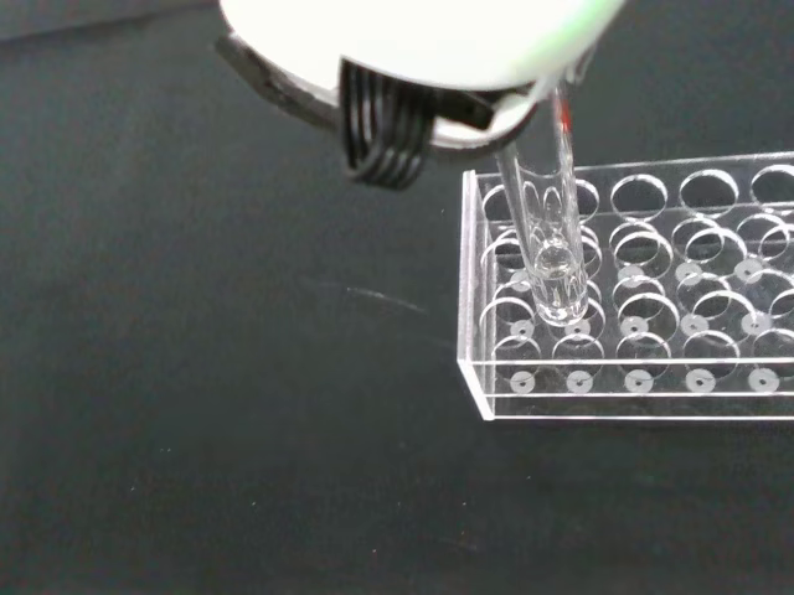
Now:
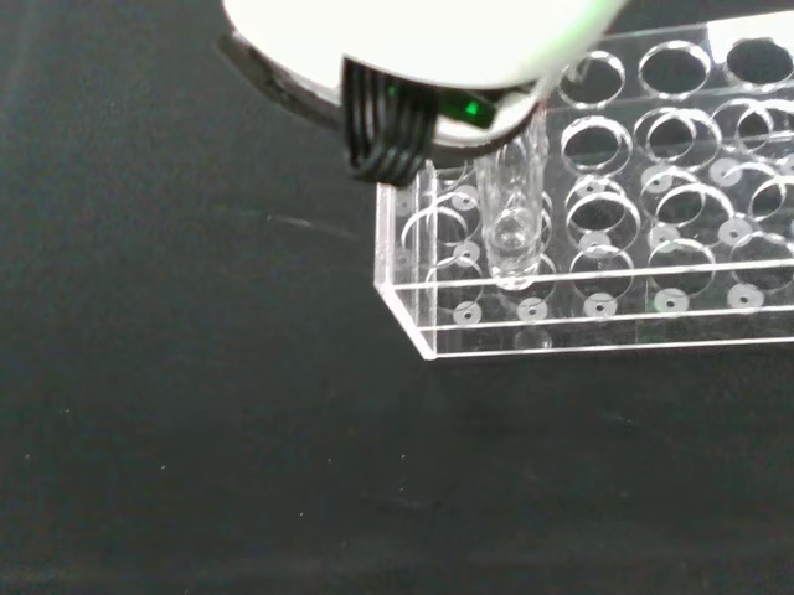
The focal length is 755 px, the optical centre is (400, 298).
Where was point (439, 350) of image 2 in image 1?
[497, 412]
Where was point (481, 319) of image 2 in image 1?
[535, 387]
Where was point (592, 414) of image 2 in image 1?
[631, 476]
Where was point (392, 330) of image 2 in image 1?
[456, 393]
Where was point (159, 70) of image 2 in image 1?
[253, 155]
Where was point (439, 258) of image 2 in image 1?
[499, 333]
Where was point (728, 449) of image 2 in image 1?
[748, 511]
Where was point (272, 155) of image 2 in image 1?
[351, 234]
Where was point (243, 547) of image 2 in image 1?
[323, 577]
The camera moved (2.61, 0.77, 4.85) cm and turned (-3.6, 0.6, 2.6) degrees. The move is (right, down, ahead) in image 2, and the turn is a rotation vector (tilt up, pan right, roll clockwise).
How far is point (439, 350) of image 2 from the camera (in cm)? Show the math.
In image 1: (497, 412)
Lens distortion: small
With the camera's turn undone = (497, 412) rotated by (3.6, -0.6, -2.6) degrees = (492, 359)
Shift in x = 492 - 439 = 53 px
Pixels from centre = 492 - 400 = 92 px
Depth = (focal length · move right - pixels from centre · move ahead) / shift = (755 · 2.61 - 92 · 4.85) / 53 = (1970.55 - 446.2) / 53 = 1524.35 / 53 = 28.8 cm
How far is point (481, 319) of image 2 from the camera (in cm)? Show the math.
In image 1: (535, 387)
Lens distortion: small
With the camera's turn undone = (535, 387) rotated by (3.6, -0.6, -2.6) degrees = (529, 333)
Shift in x = 529 - 481 = 48 px
Pixels from centre = 529 - 400 = 129 px
Depth = (focal length · move right - pixels from centre · move ahead) / shift = (755 · 2.61 - 129 · 4.85) / 48 = (1970.55 - 625.65) / 48 = 1344.9 / 48 = 28.0 cm
